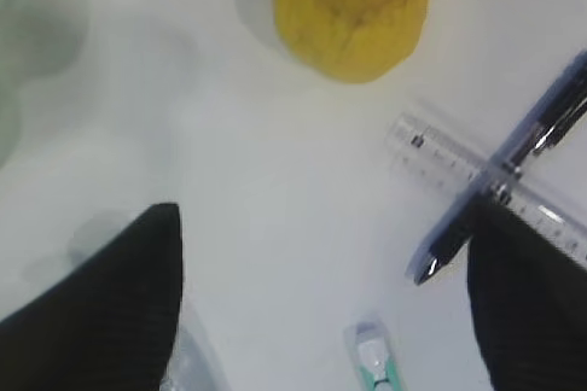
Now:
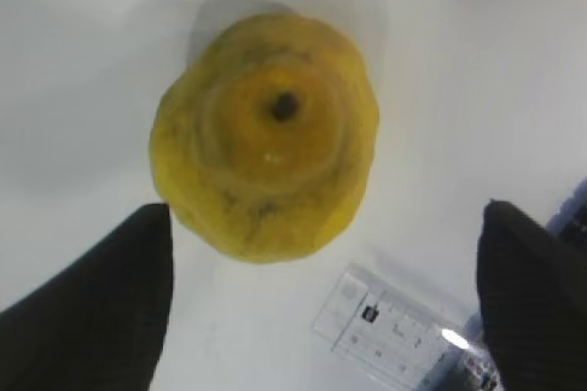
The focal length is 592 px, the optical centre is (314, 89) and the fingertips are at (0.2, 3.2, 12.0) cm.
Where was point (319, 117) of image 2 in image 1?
out of view
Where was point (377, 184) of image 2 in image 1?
[427, 45]
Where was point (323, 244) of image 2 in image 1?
[390, 66]
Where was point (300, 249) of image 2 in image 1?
[376, 63]
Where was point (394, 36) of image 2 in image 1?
out of view
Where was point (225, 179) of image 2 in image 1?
out of view
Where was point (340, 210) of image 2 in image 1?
[404, 37]
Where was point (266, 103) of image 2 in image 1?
out of view
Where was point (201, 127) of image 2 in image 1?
out of view
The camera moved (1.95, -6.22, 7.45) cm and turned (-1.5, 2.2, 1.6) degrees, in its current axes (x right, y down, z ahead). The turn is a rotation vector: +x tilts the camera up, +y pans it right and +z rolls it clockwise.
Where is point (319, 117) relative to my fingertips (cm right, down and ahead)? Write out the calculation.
Match in image 1: out of view, so can't triangulate
Depth ≈ 12.9 cm
Right of the camera = (x - centre x) × depth / focal length = (319 - 314) × 12.9 / 592 = 0.1 cm
Down from the camera = (y - centre y) × depth / focal length = (117 - 89) × 12.9 / 592 = 0.6 cm
Offset = (right, down, depth) - fingertips = (0.1, 0.6, 12.9) - (0.2, 3.2, 12.0) = (-0.1, -2.6, 0.9) cm
Between the fingers? no
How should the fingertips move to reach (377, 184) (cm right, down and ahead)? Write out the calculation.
Match in image 1: (427, 45)
Lens distortion: small
With the camera's turn undone = (427, 45) rotated by (1.5, -2.2, -1.6) degrees = (402, 27)
Disparity in y = 27 - 184 = -157 px
Pixels from centre = 27 - 89 = -62 px
Depth = (focal length × move down - pixels from centre × move ahead) / disparity = (592 × (-6.22) - (-62) × 7.45) / (-157) = (-3682.24 - (-461.9)) / (-157) = -3220.34 / (-157) = 20.5 cm
Right of the camera = (x - centre x) × depth / focal length = (377 - 314) × 20.5 / 592 = 2.2 cm
Down from the camera = (y - centre y) × depth / focal length = (184 - 89) × 20.5 / 592 = 3.3 cm
Offset = (right, down, depth) - fingertips = (2.2, 3.3, 20.5) - (0.2, 3.2, 12.0) = (2.0, 0.1, 8.5) cm
Between the fingers? no
